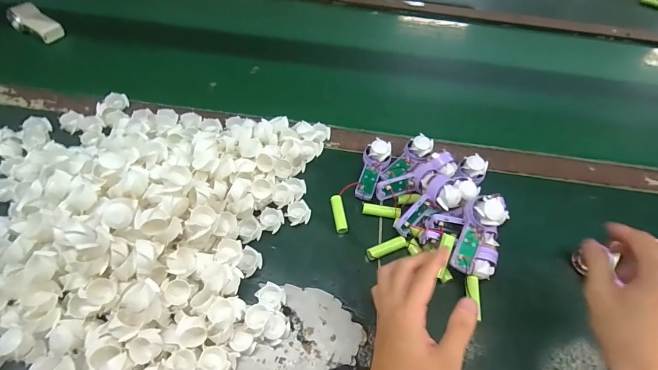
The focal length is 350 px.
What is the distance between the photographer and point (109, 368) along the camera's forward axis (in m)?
0.309

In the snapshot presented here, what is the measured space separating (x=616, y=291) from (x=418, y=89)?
552 mm

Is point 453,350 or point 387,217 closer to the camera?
point 453,350

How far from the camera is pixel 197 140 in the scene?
41.5cm

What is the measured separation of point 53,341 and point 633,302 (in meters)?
0.512

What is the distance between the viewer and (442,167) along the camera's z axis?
478mm

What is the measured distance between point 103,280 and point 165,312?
65 mm

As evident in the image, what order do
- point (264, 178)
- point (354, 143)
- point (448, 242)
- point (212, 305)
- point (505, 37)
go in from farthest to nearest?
point (505, 37)
point (354, 143)
point (264, 178)
point (448, 242)
point (212, 305)

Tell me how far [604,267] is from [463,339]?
14.8 centimetres

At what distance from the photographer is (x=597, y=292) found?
0.317m

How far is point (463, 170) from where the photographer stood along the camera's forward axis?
1.609 feet

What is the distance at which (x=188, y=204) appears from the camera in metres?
0.375

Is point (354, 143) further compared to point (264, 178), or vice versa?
point (354, 143)

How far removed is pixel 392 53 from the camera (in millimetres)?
762

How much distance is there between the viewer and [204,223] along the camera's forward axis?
373 millimetres

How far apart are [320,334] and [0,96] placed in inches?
23.09

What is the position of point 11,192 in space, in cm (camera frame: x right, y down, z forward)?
(-38.2, 0.9, 42.3)

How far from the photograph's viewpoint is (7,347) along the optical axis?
1.044ft

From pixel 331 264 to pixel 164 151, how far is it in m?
0.239

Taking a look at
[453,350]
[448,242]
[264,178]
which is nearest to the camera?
[453,350]

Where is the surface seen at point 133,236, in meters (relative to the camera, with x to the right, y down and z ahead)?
(-0.190, 0.050, 0.342)

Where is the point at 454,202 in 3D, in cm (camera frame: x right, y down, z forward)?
(15.0, 2.1, 41.9)

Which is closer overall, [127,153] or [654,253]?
[654,253]
